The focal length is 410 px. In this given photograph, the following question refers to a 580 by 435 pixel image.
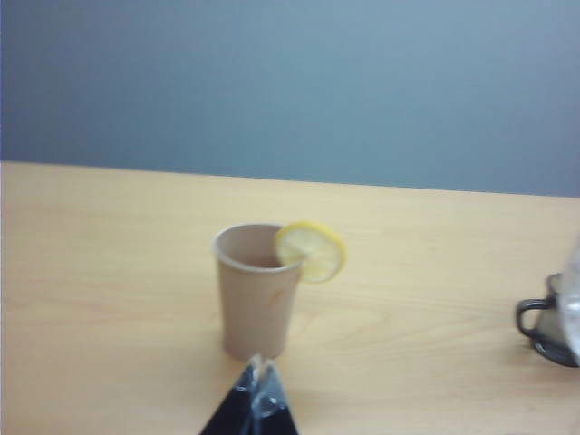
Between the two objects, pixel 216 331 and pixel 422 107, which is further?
pixel 422 107

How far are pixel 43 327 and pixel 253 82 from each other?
0.461 meters

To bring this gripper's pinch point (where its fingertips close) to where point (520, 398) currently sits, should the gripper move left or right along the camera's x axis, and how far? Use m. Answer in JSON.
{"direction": "right", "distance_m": 0.180}

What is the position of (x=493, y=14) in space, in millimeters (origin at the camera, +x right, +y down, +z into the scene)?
(296, -309, 624)

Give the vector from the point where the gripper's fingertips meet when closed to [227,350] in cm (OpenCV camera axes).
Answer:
(-4.7, 6.9, 24.0)

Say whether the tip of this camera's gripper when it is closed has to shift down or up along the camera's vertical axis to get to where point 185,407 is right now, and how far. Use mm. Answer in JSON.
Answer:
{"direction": "down", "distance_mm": 92}

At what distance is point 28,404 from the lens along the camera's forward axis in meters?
0.276

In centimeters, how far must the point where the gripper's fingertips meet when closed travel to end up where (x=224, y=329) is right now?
24.9

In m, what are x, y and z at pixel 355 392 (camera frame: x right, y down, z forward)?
(0.043, 0.130, 0.308)

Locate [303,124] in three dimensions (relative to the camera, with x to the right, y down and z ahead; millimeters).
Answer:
(9, -158, 690)

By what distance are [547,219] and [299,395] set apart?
54.4 centimetres

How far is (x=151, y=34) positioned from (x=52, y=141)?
249mm

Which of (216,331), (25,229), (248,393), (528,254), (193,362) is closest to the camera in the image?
(248,393)

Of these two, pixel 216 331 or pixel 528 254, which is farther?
pixel 528 254

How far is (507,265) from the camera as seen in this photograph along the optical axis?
1.663ft

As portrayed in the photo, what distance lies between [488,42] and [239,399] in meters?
0.710

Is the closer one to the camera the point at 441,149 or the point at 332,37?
the point at 332,37

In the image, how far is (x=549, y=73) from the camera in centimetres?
66.7

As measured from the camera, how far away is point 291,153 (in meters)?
0.711

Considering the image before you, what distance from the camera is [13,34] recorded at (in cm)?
61.5

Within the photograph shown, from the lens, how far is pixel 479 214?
2.155ft

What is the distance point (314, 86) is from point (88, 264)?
424mm

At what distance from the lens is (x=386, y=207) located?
2.139ft

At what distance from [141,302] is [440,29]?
0.573 meters

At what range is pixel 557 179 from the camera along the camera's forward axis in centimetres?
75.0

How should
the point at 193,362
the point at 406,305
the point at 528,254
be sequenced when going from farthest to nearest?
the point at 528,254 → the point at 406,305 → the point at 193,362

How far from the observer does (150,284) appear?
16.32 inches
